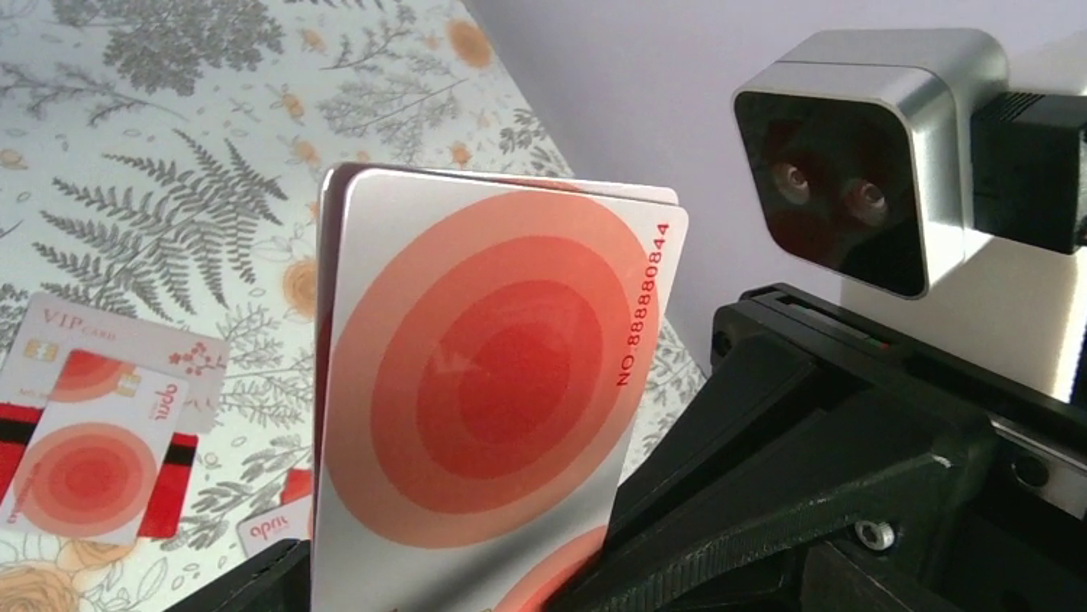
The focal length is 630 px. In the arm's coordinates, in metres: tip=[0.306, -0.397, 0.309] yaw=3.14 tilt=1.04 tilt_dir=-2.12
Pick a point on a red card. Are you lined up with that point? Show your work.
Red card: at (9, 428)
Going straight down, the gripper lands at: (514, 576)
Gap right in the image ≈ -0.077 m
Gap up in the image ≈ 0.072 m
Image right, in the arm's axes = (cos(yaw), sin(yaw)) = (cos(3.14), sin(3.14)) = (-1.000, 0.002)
Image up, in the arm's axes = (-sin(yaw), cos(yaw)) = (-0.002, -1.000)
Move = gap right * image right + gap up * image up = -0.077 * (-1.000, 0.002) + 0.072 * (-0.002, -1.000) = (0.077, -0.072) m
Goal = tip + move = (0.306, -0.397) + (0.077, -0.072) = (0.383, -0.469) m
Length of the move = sqrt(0.077^2 + (-0.072)^2) = 0.105 m
Lined up (within 0.02 m)? 0.105 >= 0.02, so no
